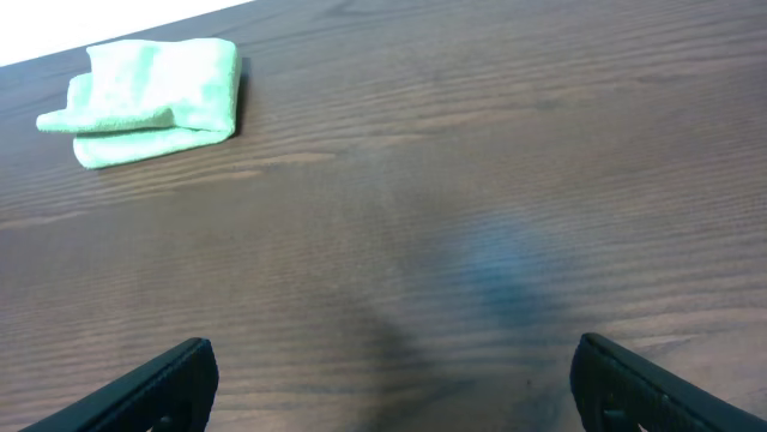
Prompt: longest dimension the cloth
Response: Around 18.4 centimetres long.

